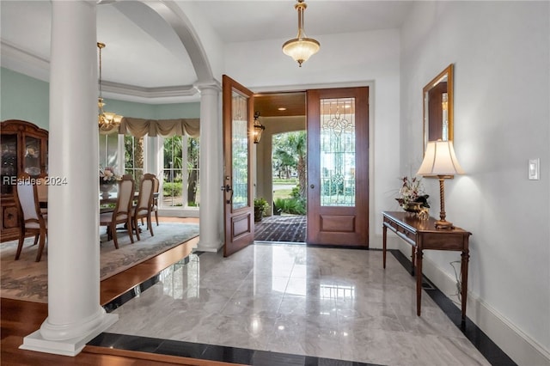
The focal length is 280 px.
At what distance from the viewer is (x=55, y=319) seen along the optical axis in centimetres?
193

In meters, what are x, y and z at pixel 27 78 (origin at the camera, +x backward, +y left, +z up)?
(-5.57, 4.96, 2.09)

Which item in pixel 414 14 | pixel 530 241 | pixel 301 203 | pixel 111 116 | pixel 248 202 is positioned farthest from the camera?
pixel 301 203

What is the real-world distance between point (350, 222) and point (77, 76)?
3.89m

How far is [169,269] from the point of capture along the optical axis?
3459mm

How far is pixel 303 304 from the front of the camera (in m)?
2.52

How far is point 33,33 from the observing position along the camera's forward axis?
4.29m

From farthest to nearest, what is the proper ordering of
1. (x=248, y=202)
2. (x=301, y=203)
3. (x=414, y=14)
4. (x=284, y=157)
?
(x=284, y=157) > (x=301, y=203) > (x=248, y=202) > (x=414, y=14)

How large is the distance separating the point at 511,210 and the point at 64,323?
3.07 metres

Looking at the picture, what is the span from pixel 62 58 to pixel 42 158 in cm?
485

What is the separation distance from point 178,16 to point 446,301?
4082mm

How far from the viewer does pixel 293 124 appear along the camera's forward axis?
8.38m

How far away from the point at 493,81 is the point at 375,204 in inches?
104

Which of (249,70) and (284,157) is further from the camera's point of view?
(284,157)

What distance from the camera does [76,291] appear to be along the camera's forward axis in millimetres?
1944

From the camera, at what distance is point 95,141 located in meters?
2.07

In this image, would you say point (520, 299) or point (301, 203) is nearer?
point (520, 299)

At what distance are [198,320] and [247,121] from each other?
3201 mm

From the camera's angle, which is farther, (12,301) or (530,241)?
(12,301)

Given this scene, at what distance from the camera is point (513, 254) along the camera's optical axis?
176 centimetres

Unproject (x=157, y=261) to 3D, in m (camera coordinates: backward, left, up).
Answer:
(-3.78, 1.59, -1.07)

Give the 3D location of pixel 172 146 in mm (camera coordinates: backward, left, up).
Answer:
(-8180, 3016, 1073)

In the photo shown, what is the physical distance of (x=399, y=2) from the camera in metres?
3.63
